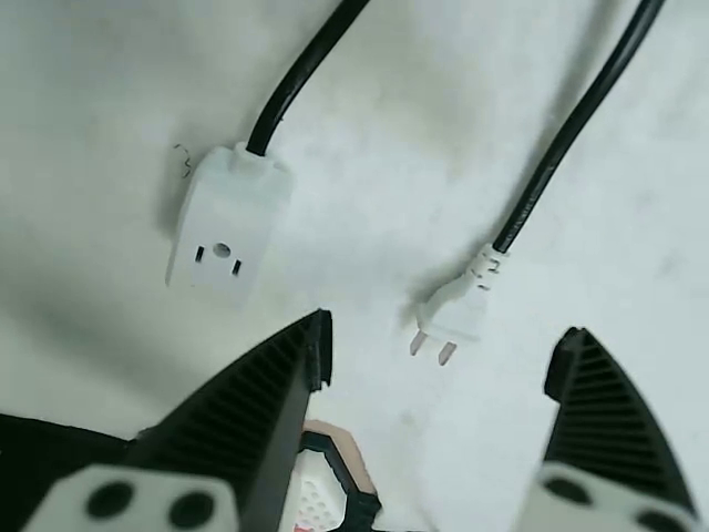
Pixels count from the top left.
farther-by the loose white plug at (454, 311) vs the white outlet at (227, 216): 1in.
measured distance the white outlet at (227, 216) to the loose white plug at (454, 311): 3in.
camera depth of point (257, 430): 4in.
